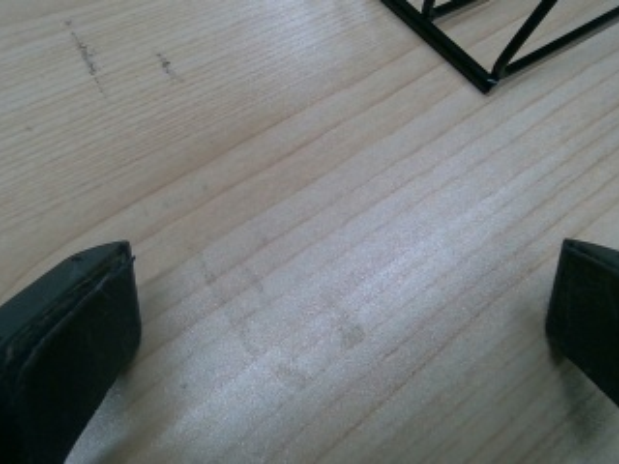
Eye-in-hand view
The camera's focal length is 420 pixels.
Prompt: The point at (515,178) closer than 6 centimetres to the lens? True or false?
Response: False.

Prompt: For this image, determine the depth of the point at (70,221). (in centimeters) Round it. Say it as you would aloud.
Response: Eleven centimetres.

Prompt: Estimate the distance from the camera to the point at (567,149). (in centimeters) Round it. Say it as you would aloud.
Response: Twelve centimetres.

Prompt: The point at (122,87) is further than the point at (478,420) by how much? (in centimeters) Round it. Say it as you would aloud.
Response: Four centimetres.

Prompt: The point at (252,55) closer than 7 centimetres to the lens? True or false?
Response: False.

